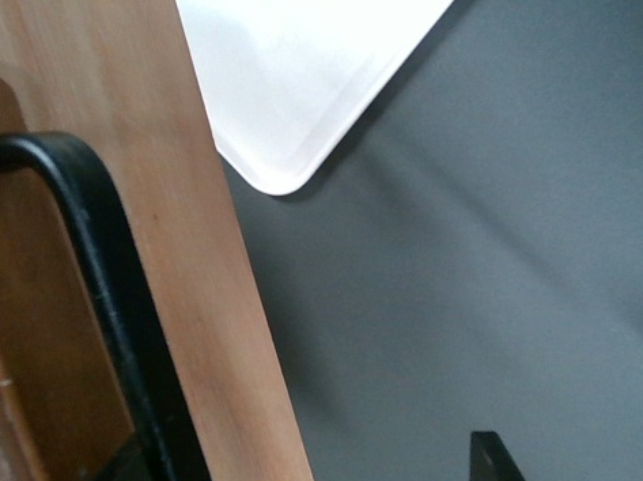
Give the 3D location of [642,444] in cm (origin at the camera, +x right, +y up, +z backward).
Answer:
(21.1, -13.4, -32.7)

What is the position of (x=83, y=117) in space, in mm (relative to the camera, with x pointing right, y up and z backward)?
(-71, 37, -160)

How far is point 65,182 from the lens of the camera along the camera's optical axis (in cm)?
11.1

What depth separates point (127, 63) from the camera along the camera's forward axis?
0.598 feet

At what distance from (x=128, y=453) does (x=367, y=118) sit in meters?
0.274

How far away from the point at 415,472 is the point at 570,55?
0.316 meters

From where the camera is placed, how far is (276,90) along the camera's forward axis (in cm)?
37.2

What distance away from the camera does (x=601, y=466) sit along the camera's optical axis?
341mm

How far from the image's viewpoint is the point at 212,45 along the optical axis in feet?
1.259

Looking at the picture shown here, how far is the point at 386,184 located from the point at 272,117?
0.095 metres

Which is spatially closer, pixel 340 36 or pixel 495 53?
pixel 495 53

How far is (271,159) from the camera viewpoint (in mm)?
385

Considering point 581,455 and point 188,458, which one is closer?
point 188,458

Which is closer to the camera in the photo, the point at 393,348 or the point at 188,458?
the point at 188,458

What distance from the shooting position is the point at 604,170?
0.303 metres

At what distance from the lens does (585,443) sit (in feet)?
1.123

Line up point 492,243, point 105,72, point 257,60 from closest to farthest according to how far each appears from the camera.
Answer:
point 105,72, point 492,243, point 257,60

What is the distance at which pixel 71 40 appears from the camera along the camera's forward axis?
16.2 centimetres

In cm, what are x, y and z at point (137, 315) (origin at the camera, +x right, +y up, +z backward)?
(-4.1, -1.7, -11.8)

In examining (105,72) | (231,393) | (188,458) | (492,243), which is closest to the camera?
(188,458)

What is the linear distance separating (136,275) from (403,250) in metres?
0.264

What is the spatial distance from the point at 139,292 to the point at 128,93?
89 millimetres
